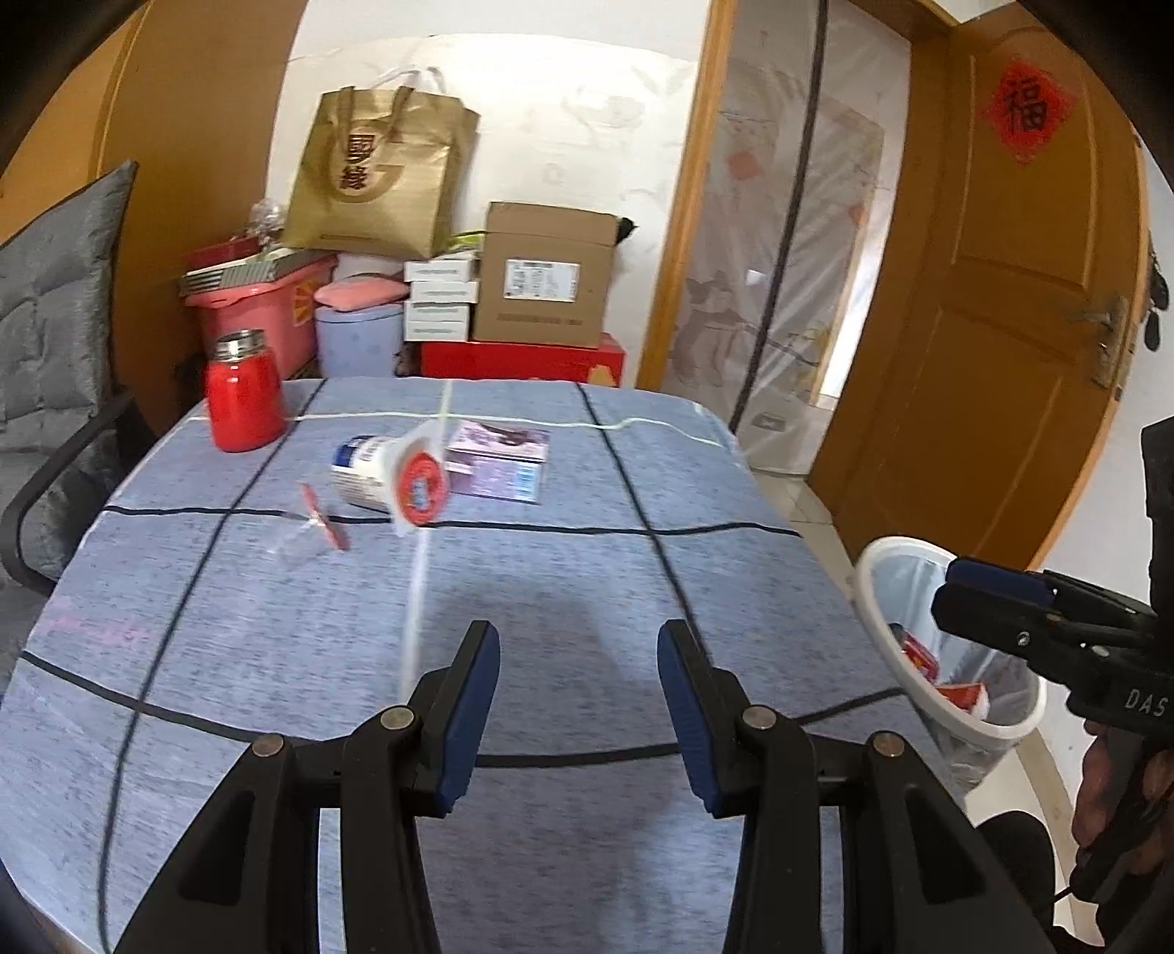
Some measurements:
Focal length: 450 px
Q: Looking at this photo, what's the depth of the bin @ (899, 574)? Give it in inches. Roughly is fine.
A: ~15 inches.
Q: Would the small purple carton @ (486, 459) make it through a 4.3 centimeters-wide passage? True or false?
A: False.
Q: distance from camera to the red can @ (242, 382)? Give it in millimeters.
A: ~301 millimeters.
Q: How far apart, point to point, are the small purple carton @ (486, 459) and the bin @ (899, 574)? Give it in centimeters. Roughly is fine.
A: ~41 centimeters.
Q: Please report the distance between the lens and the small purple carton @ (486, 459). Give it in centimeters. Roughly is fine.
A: ~31 centimeters.
